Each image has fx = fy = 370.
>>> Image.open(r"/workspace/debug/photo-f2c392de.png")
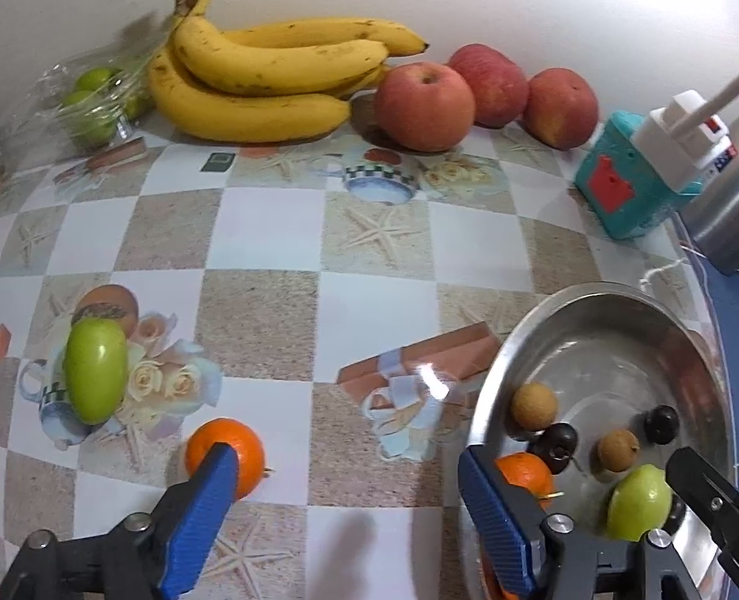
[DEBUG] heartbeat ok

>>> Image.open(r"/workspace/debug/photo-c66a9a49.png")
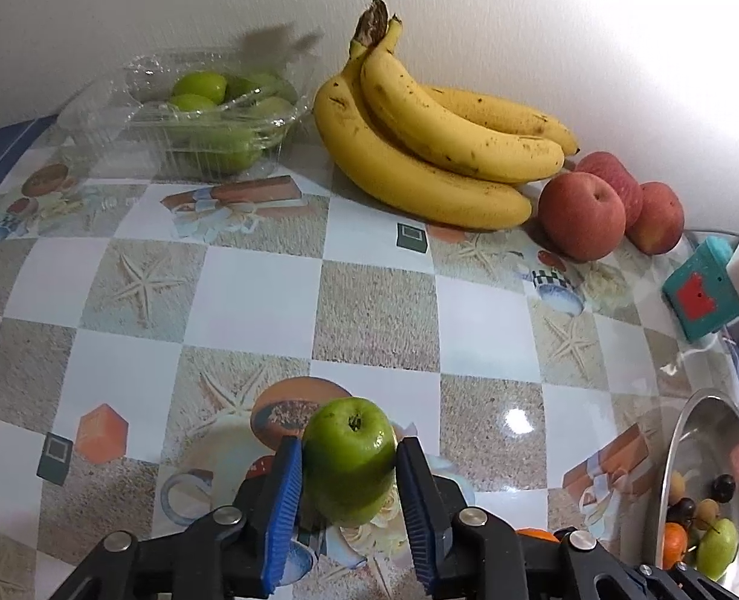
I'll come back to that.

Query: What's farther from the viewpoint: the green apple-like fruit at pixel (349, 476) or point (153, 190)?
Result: Looks like point (153, 190).
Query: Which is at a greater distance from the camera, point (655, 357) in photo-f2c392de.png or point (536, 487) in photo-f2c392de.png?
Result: It would be point (655, 357) in photo-f2c392de.png.
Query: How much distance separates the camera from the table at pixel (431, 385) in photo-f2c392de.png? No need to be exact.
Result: The camera is 19 centimeters from the table at pixel (431, 385) in photo-f2c392de.png.
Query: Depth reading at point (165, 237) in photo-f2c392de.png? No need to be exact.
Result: Point (165, 237) in photo-f2c392de.png sits about 21 centimeters away.
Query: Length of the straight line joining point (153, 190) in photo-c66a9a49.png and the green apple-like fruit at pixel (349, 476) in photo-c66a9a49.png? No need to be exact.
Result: 23 centimeters
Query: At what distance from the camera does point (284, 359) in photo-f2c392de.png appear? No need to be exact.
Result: Roughly 18 centimeters from the viewpoint.
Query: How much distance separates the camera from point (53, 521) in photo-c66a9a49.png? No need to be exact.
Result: Close to 10 centimeters.
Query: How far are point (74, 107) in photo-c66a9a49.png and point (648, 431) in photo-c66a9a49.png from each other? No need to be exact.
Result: It comes to 50 centimeters.
